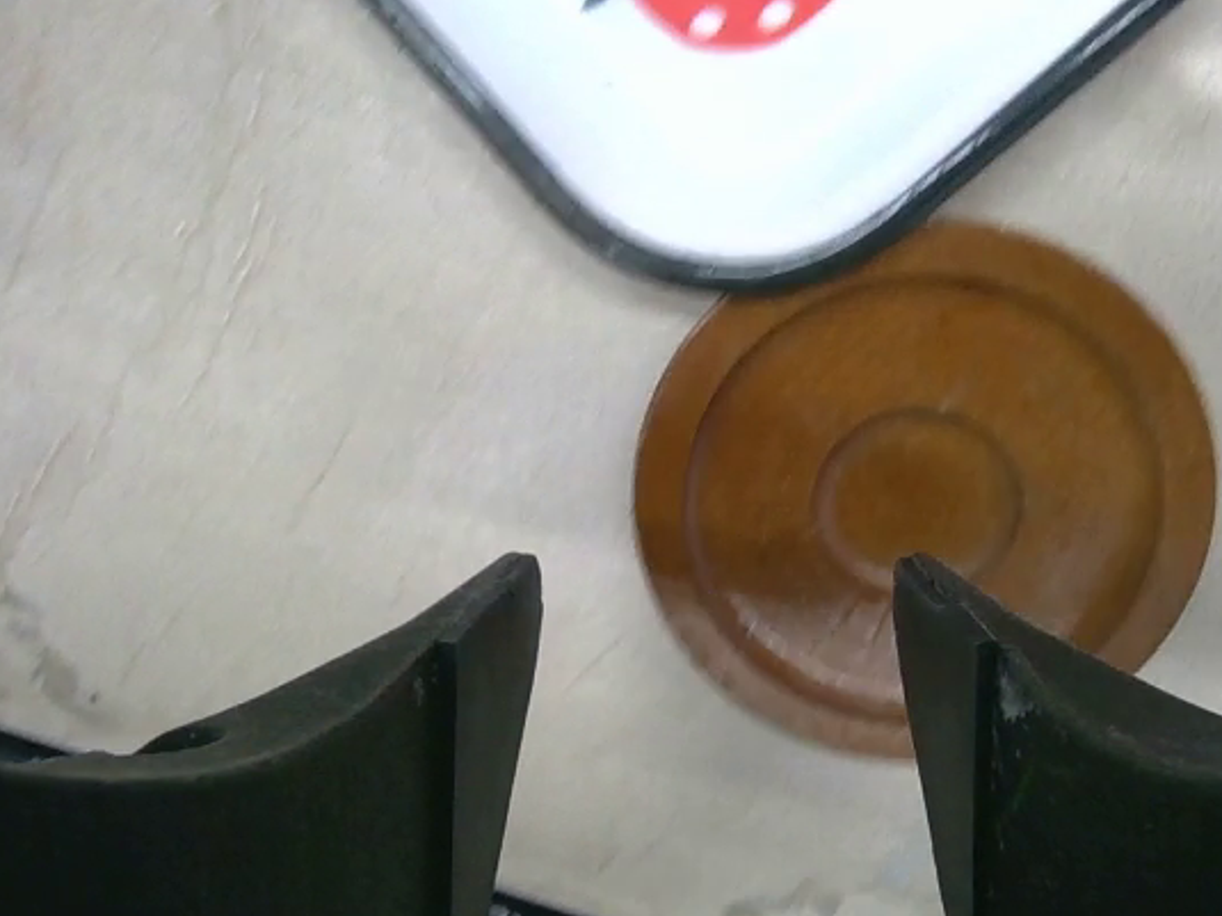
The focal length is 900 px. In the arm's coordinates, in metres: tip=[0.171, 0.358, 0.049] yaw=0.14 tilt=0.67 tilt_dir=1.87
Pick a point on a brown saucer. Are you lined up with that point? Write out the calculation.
Brown saucer: at (969, 403)
Going straight down, the gripper lands at: (737, 520)
Gap right in the picture: about 0.044 m
Gap up in the picture: about 0.024 m
Picture right, in the arm's axes = (cos(yaw), sin(yaw)) = (cos(0.14), sin(0.14)) = (0.990, 0.140)
Picture up, in the arm's axes = (-sin(yaw), cos(yaw)) = (-0.140, 0.990)
Move = gap right * picture right + gap up * picture up = 0.044 * (0.990, 0.140) + 0.024 * (-0.140, 0.990) = (0.040, 0.030) m
Target = tip + move = (0.171, 0.358) + (0.040, 0.030) = (0.211, 0.388) m
Distance to move = sqrt(0.040^2 + 0.030^2) = 0.050 m
Lined up (within 0.02 m)? 0.050 >= 0.02, so no
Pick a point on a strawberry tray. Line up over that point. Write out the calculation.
Strawberry tray: at (741, 101)
Going straight down, the gripper lands at: (737, 520)
Gap right in the picture: about 0.001 m
Gap up in the picture: about 0.078 m
Picture right, in the arm's axes = (cos(yaw), sin(yaw)) = (cos(0.14), sin(0.14)) = (0.990, 0.140)
Picture up, in the arm's axes = (-sin(yaw), cos(yaw)) = (-0.140, 0.990)
Move = gap right * picture right + gap up * picture up = 0.001 * (0.990, 0.140) + 0.078 * (-0.140, 0.990) = (-0.010, 0.077) m
Target = tip + move = (0.171, 0.358) + (-0.010, 0.077) = (0.161, 0.435) m
Distance to move = sqrt((-0.010)^2 + 0.077^2) = 0.078 m
Lined up to begin with (within 0.02 m)? 0.078 >= 0.02, so no
